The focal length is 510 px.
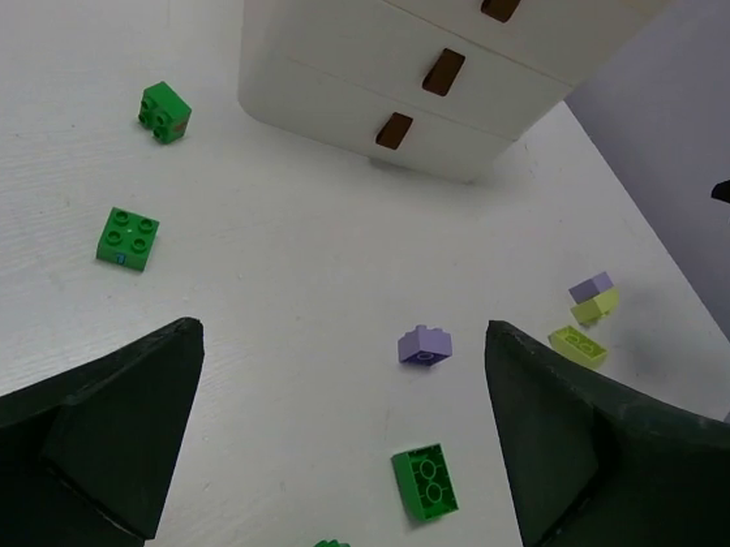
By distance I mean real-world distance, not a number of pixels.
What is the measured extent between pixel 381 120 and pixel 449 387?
0.245 metres

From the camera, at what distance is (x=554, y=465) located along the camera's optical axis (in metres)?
0.096

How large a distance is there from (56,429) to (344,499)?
0.303 m

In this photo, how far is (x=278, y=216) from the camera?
0.426m

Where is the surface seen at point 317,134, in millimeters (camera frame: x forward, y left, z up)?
(479, 45, 130)

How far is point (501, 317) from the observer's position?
1.650ft

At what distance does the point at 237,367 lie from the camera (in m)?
0.354

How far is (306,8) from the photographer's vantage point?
36.5 centimetres

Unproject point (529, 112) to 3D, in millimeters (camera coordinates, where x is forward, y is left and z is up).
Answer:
(475, -153, 149)

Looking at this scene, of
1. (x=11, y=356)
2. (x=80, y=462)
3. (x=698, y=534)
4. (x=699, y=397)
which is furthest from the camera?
(x=699, y=397)

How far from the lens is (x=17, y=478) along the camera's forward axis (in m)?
0.071

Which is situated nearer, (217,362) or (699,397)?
(217,362)

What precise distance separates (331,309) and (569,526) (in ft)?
1.081

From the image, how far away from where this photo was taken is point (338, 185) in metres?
0.474

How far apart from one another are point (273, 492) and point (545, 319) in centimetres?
33.4

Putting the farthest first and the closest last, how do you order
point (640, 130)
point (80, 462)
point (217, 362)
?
point (640, 130)
point (217, 362)
point (80, 462)

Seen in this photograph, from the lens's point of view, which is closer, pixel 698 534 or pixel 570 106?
pixel 698 534

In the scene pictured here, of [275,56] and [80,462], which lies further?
[275,56]

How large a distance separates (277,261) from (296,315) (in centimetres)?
4.7

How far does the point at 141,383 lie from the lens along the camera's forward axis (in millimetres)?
110

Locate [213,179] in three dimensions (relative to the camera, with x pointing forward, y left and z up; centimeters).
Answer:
(41.1, 12.3, 7.6)

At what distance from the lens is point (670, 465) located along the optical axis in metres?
0.060

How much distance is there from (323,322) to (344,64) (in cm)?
20.7
